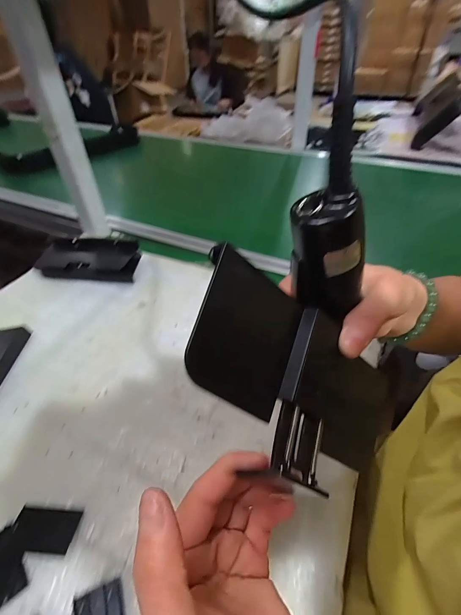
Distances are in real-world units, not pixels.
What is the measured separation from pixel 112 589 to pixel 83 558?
0.036 meters

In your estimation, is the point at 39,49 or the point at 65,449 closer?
the point at 65,449

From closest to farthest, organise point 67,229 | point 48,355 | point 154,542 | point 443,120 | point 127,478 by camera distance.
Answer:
point 154,542 → point 127,478 → point 48,355 → point 67,229 → point 443,120

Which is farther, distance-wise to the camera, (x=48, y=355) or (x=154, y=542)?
(x=48, y=355)

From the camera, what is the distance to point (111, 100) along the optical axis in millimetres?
1733

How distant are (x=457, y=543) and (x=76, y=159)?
66.9cm

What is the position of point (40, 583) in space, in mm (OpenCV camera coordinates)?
(-150, 219, 243)

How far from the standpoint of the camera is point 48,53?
439mm

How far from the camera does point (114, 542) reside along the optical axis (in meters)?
0.263

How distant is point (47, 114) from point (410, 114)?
136.6 centimetres

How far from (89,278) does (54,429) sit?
0.883 feet

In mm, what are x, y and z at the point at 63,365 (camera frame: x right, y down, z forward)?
(-217, 75, 398)

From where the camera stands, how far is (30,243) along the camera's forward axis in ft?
4.926

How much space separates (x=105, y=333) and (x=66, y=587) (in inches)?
10.91

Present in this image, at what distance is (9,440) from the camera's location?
1.059 ft

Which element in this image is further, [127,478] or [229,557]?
[127,478]

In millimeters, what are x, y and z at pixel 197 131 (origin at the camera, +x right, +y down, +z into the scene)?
(-248, -1333, 2324)

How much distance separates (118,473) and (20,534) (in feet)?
0.278

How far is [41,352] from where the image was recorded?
0.413 metres

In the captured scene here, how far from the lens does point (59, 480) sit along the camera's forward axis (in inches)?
11.72

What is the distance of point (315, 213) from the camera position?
155 mm

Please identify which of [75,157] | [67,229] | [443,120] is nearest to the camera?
[75,157]

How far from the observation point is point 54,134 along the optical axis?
1.647 feet
